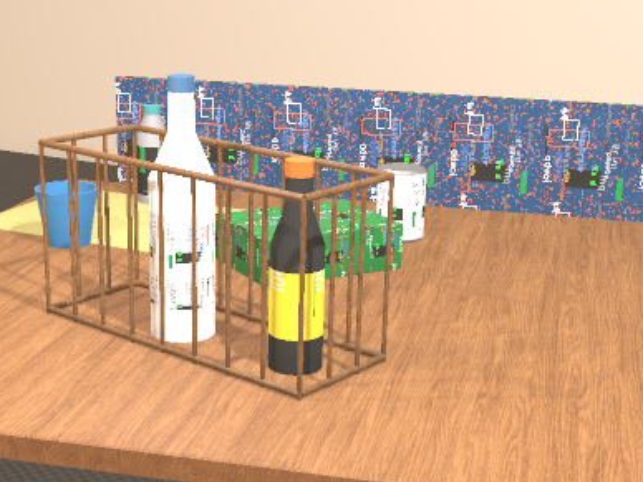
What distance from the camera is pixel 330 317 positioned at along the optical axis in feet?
4.040

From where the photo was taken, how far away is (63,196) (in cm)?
169.4

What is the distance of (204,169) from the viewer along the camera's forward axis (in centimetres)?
133.7

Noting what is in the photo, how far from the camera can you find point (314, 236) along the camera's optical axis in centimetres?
125.2

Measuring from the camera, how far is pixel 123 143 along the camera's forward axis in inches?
95.53

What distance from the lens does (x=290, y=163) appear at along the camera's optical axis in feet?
4.058

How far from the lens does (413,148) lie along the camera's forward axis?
90.62 inches

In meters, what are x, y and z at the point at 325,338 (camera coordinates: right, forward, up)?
(0.005, 1.372, -0.113)

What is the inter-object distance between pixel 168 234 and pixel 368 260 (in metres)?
0.395

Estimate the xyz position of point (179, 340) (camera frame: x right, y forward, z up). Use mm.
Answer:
(-164, 1368, -115)

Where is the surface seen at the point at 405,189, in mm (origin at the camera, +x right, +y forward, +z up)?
(125, 1787, 77)

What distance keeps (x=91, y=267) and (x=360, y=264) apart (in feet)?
1.739

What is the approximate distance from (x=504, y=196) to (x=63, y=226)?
3.034 ft

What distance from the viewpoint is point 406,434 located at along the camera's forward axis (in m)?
1.142

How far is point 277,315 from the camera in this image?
50.00 inches
